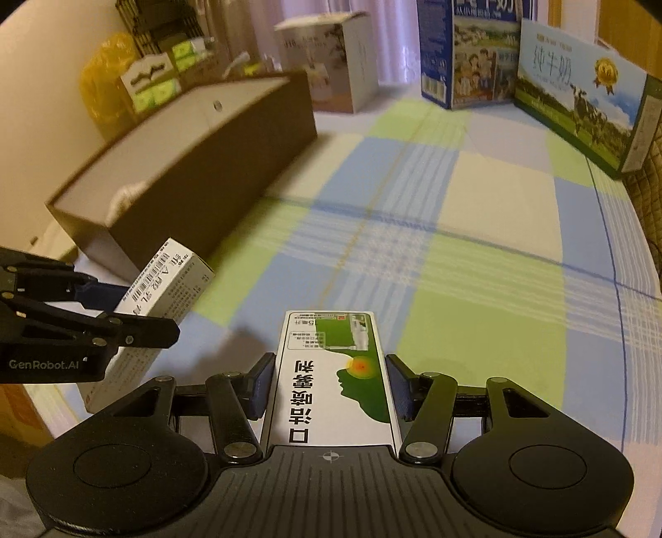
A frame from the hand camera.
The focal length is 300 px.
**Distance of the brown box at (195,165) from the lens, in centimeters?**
25.9 centimeters

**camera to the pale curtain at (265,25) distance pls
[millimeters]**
1210 millimeters

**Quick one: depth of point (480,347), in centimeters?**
22.0 centimeters

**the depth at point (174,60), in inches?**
42.3 inches

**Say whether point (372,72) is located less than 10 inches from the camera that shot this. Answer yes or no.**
no

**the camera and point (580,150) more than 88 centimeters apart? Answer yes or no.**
no

